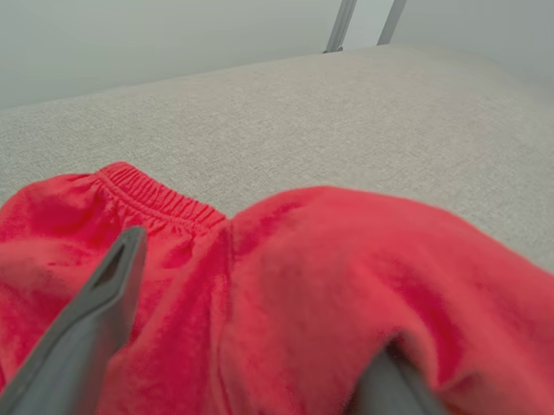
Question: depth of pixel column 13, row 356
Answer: 11 centimetres.

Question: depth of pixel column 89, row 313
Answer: 7 centimetres.

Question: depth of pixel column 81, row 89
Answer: 63 centimetres.

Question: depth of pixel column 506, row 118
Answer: 49 centimetres.

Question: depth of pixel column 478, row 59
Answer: 78 centimetres.

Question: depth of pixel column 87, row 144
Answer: 27 centimetres.

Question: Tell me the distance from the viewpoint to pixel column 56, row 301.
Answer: 12 centimetres.

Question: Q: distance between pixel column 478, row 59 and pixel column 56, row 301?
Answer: 86 centimetres.

